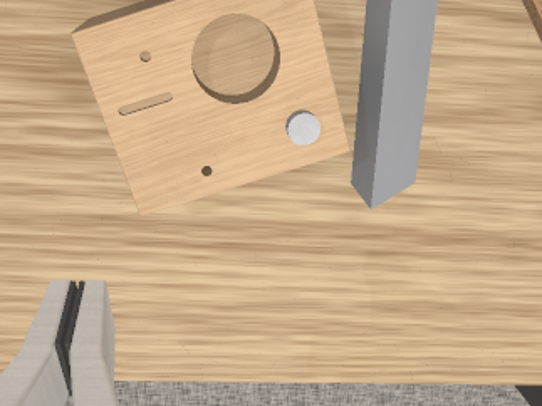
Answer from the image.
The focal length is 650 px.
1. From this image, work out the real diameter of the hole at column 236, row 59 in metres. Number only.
0.043
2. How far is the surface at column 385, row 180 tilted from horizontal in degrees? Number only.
47
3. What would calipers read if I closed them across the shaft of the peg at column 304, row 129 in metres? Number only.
0.016
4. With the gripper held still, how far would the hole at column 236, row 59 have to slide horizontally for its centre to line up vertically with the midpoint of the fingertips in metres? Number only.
0.052
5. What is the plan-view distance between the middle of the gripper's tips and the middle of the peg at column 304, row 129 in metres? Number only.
0.083
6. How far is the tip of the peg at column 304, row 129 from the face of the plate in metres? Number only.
0.007
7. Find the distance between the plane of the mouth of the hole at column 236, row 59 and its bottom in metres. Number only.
0.021
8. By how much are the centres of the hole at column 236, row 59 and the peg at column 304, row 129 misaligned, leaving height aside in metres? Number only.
0.047
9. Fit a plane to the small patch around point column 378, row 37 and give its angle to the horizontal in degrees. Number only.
90
